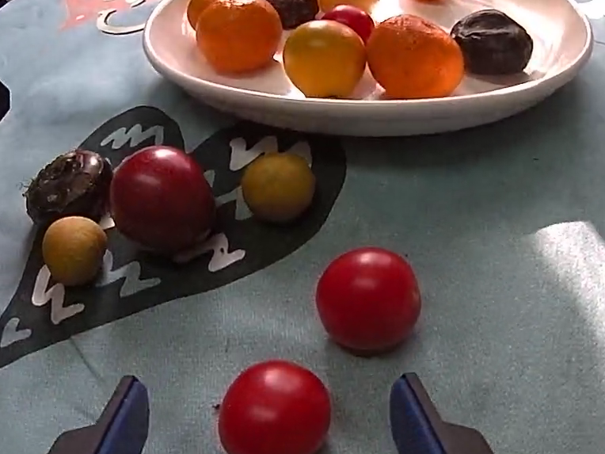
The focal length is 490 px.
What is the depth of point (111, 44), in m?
0.327
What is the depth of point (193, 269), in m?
0.178
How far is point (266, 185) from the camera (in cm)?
17.2
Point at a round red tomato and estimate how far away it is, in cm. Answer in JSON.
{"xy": [275, 417], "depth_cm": 11.3}
